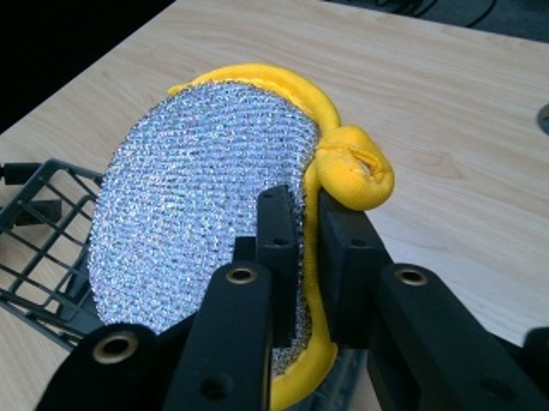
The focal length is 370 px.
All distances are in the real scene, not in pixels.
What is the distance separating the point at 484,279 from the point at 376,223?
7.9cm

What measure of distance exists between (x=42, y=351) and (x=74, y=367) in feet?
0.972

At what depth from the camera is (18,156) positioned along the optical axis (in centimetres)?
45.1

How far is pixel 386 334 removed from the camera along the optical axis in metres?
0.073

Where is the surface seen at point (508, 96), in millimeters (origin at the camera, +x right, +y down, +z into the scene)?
(198, -92, 314)

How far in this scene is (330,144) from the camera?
0.099 metres

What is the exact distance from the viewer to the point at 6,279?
34.2cm

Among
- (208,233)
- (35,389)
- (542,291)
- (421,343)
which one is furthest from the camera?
(35,389)

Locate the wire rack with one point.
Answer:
(21, 249)

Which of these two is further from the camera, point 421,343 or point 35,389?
point 35,389

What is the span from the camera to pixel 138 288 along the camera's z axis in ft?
0.419

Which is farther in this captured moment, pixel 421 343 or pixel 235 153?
pixel 235 153

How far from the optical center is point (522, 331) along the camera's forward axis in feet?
0.709

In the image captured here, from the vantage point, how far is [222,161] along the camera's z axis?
119 millimetres

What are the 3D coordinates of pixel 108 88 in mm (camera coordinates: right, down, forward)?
(-217, -154, 484)

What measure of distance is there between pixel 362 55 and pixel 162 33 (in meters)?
0.302

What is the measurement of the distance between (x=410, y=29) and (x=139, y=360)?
43.4 cm

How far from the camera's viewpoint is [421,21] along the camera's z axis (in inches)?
15.72
